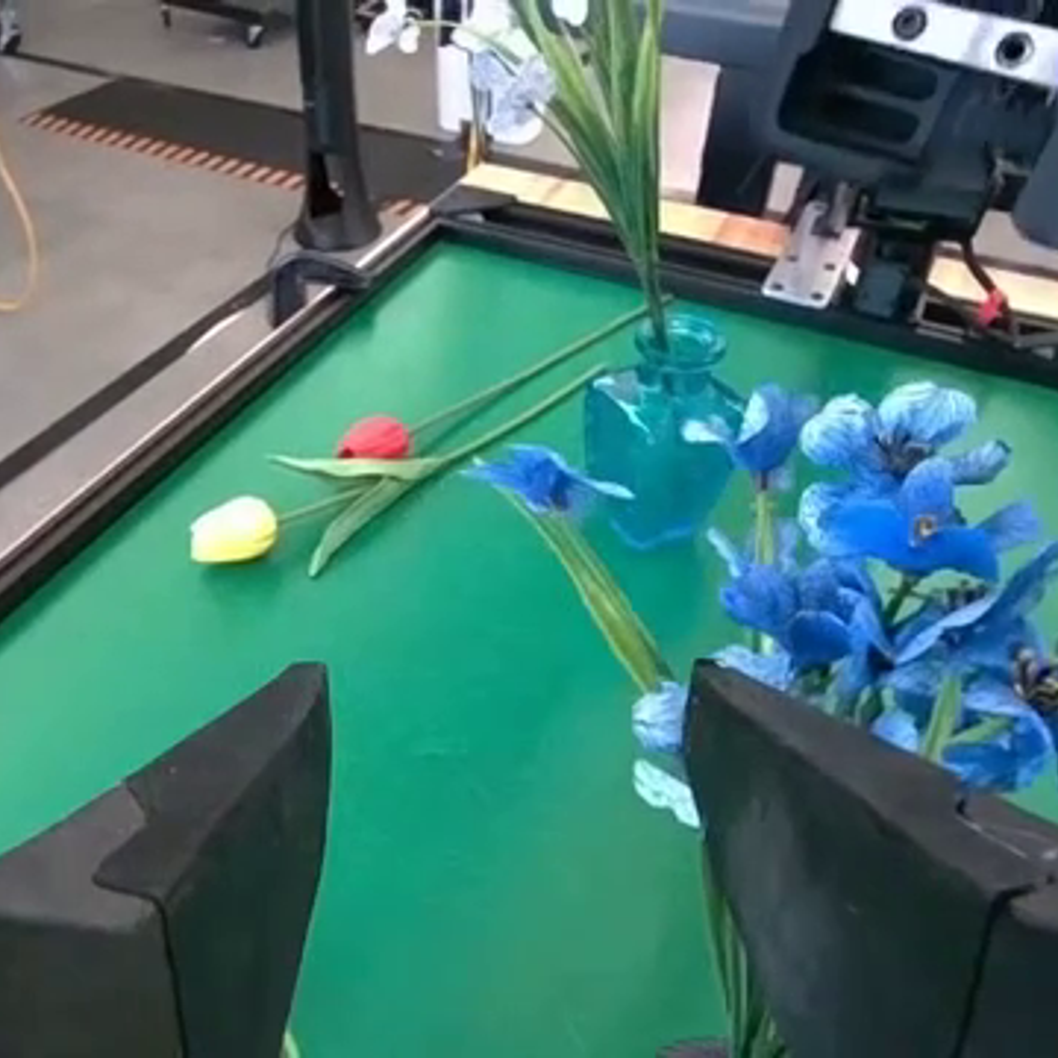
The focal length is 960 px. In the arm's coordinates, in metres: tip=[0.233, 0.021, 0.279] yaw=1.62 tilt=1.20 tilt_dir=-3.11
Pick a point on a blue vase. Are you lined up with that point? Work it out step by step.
Blue vase: pixel (645, 398)
Going straight down, the gripper lands: below the picture
Gap right in the picture ≈ 0.109 m
Gap up in the picture ≈ 0.345 m
Picture right, in the arm's axes = (cos(yaw), sin(yaw)) = (cos(1.62), sin(1.62)) = (-0.049, 0.999)
Picture up, in the arm's axes = (-sin(yaw), cos(yaw)) = (-0.999, -0.049)
Move = gap right · picture right + gap up · picture up = 0.109 · (-0.049, 0.999) + 0.345 · (-0.999, -0.049) = (-0.350, 0.092) m
New position = tip + move = (0.233, 0.021) + (-0.350, 0.092) = (-0.117, 0.113) m
Distance to move = √((-0.350)² + 0.092²) = 0.362 m
Lined up (within 0.02 m)? 0.362 ≥ 0.02, so no
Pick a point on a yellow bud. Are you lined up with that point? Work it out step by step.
Yellow bud: pixel (233, 530)
Going straight down, the gripper lands: below the picture
Gap right in the picture ≈ -0.106 m
Gap up in the picture ≈ 0.325 m
Picture right, in the arm's axes = (cos(yaw), sin(yaw)) = (cos(1.62), sin(1.62)) = (-0.049, 0.999)
Picture up, in the arm's axes = (-sin(yaw), cos(yaw)) = (-0.999, -0.049)
Move = gap right · picture right + gap up · picture up = -0.106 · (-0.049, 0.999) + 0.325 · (-0.999, -0.049) = (-0.319, -0.122) m
New position = tip + move = (0.233, 0.021) + (-0.319, -0.122) = (-0.086, -0.101) m
Distance to move = √((-0.319)² + (-0.122)²) = 0.342 m
Lined up (within 0.02 m)? 0.342 ≥ 0.02, so no
